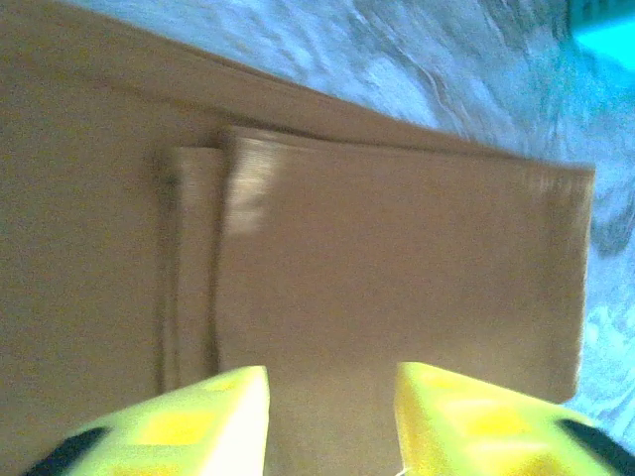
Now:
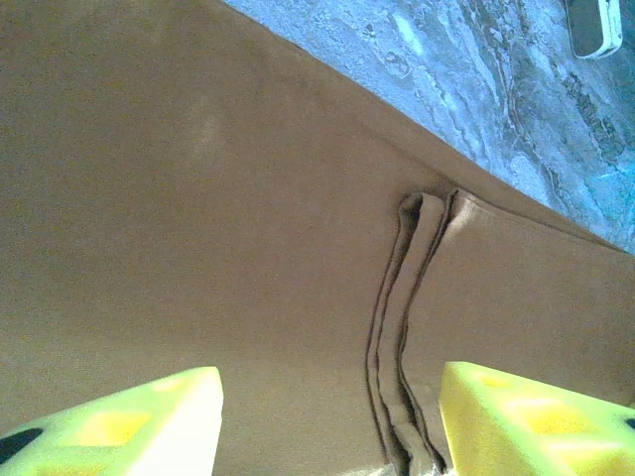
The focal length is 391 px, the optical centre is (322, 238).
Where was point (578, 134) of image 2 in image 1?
[467, 15]
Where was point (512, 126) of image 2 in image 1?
[361, 18]
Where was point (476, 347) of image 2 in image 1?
[348, 323]
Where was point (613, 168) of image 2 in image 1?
[521, 53]
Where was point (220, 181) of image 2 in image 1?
out of view
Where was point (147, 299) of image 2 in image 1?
out of view
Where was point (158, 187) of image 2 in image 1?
out of view
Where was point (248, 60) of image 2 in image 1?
out of view
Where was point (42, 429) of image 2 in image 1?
on the gripper
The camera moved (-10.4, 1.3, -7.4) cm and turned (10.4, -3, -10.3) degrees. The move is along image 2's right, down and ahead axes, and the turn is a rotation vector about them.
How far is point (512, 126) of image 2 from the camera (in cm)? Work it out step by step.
Match in image 1: (361, 18)
Lens distortion: small
Corrected for the turn = (361, 18) rotated by (-10.4, 3, 10.3) degrees = (408, 113)
Disparity in x = 408 − 512 = -104 px
Pixels from centre = 408 − 322 = 86 px
Depth = (focal length × move right − pixels from centre × move ahead) ÷ disparity = (391 × (-10.4) − 86 × (-7.4)) ÷ (-104) = (-4066.4 − (-636.4)) ÷ (-104) = -3430 ÷ (-104) = 33.0 cm
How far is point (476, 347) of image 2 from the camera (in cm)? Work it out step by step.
Match in image 1: (348, 323)
Lens distortion: small
Corrected for the turn = (348, 323) rotated by (-10.4, 3, 10.3) degrees = (347, 407)
Disparity in x = 347 − 476 = -129 px
Pixels from centre = 347 − 322 = 25 px
Depth = (focal length × move right − pixels from centre × move ahead) ÷ disparity = (391 × (-10.4) − 25 × (-7.4)) ÷ (-129) = (-4066.4 − (-185)) ÷ (-129) = -3881.4 ÷ (-129) = 30.1 cm
